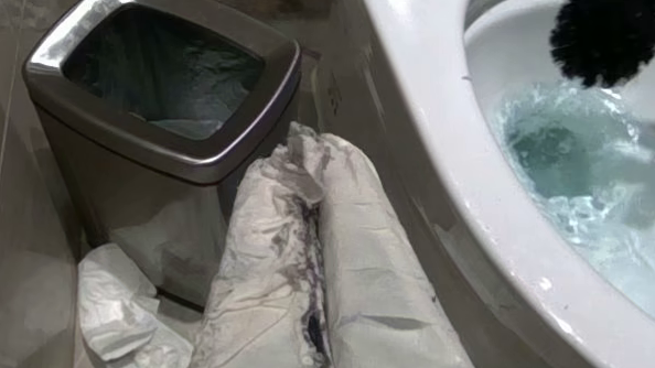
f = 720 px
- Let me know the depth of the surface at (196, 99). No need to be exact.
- Approximately 0.77 meters
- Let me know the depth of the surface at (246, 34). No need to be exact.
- Approximately 0.69 meters
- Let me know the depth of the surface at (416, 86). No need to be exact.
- Approximately 0.49 meters
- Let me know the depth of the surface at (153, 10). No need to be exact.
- Approximately 0.71 meters
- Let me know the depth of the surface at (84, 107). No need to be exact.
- Approximately 0.61 meters
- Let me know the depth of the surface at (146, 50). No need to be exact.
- Approximately 0.74 meters
